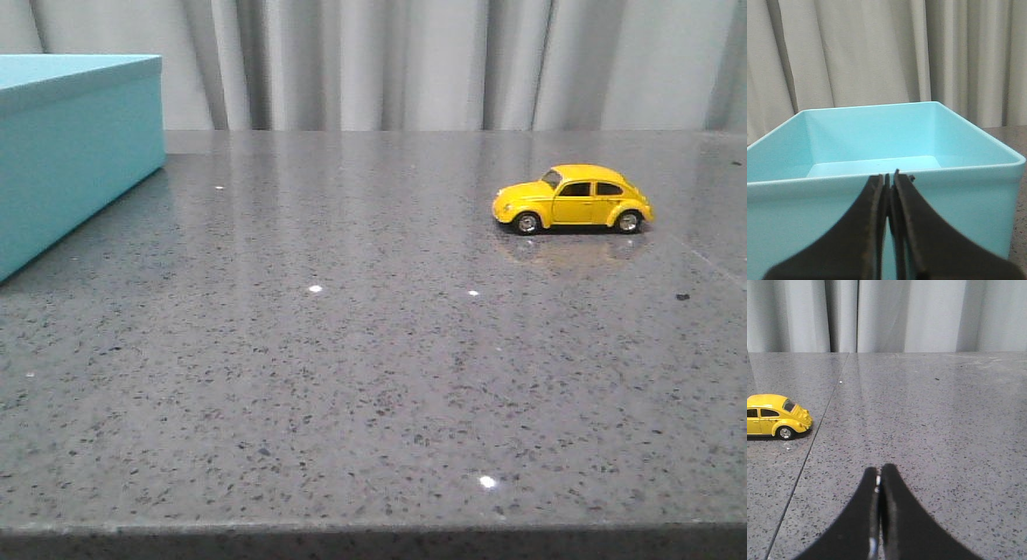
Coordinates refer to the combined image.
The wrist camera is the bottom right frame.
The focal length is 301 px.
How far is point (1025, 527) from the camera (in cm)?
21.5
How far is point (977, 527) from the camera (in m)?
0.215
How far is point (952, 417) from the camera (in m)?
0.377
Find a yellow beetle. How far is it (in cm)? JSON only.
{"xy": [760, 417], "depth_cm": 31.9}
